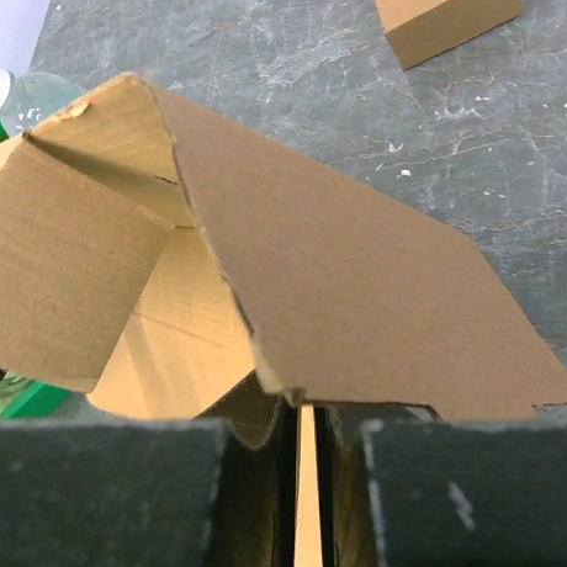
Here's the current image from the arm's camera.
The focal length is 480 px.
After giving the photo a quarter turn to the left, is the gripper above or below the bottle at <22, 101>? above
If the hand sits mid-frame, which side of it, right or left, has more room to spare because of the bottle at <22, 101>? right
